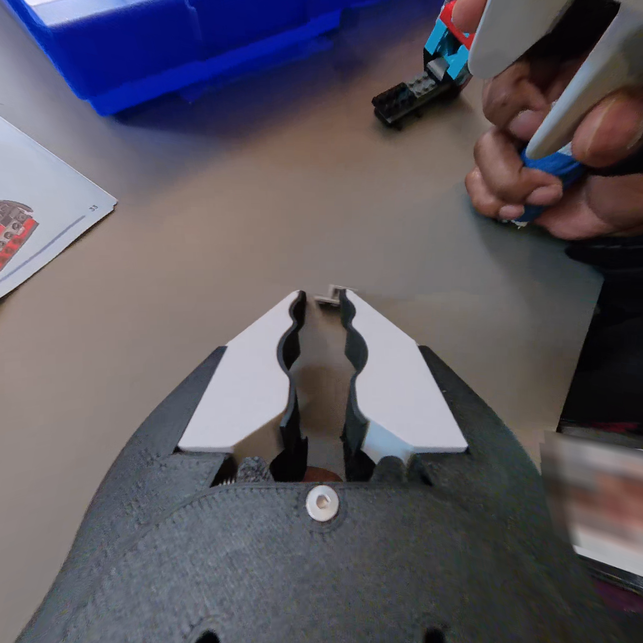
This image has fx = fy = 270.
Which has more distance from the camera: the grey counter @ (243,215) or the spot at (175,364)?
The grey counter @ (243,215).
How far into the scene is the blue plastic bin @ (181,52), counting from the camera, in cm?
13.5 cm.
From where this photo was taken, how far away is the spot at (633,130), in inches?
3.7 in.
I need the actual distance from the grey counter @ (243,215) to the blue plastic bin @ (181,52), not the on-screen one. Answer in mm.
80 mm.
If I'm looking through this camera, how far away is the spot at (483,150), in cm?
16.1 cm.
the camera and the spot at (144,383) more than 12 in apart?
No.
